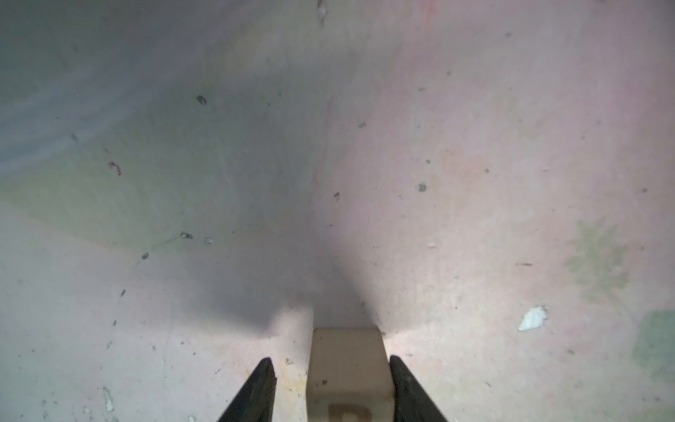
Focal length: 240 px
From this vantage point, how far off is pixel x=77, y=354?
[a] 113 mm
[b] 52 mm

a

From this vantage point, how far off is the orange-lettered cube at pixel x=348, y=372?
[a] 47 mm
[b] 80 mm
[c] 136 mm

b

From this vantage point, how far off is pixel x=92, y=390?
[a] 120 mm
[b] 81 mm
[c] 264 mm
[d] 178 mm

a

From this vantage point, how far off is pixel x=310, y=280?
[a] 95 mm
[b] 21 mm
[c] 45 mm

a

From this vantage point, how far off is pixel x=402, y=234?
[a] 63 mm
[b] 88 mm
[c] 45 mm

b

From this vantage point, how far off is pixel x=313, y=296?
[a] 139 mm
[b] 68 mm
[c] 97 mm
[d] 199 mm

c

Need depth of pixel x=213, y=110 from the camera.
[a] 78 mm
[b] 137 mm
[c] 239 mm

a

